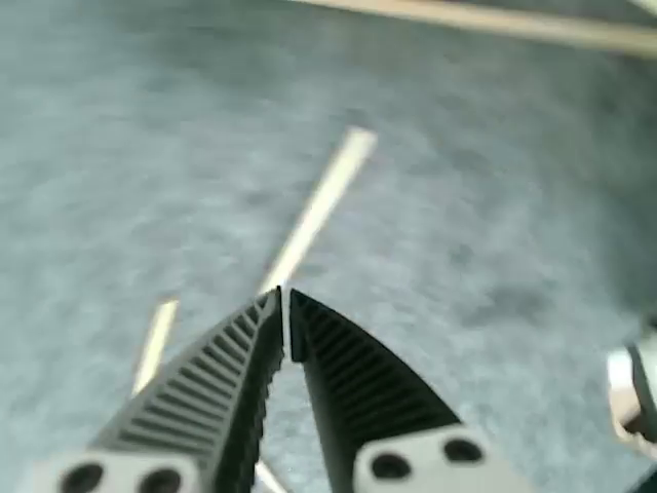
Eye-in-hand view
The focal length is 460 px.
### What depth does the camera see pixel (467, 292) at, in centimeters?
21.9 centimeters.

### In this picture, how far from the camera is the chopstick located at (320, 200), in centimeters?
19.9 centimeters.

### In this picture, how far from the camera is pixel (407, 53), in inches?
6.9 inches.

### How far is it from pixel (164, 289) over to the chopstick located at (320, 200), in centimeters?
8.4 centimeters.

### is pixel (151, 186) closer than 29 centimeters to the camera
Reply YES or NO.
YES.

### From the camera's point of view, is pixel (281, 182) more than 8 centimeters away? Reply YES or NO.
YES.

